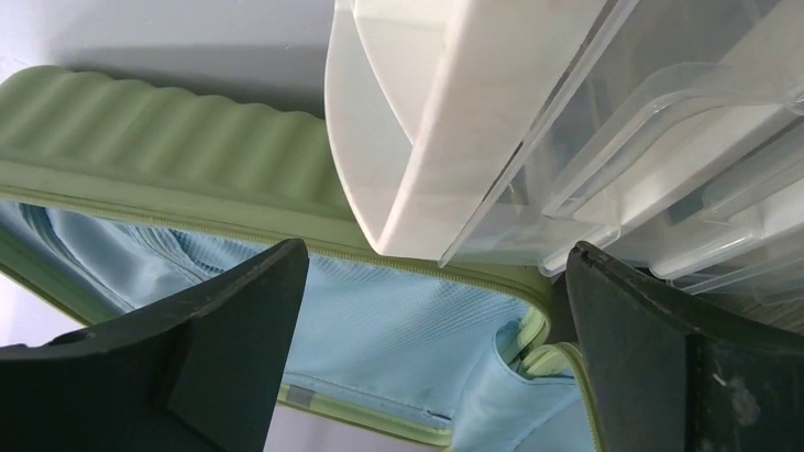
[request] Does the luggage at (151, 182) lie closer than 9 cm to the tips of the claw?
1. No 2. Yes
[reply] 1
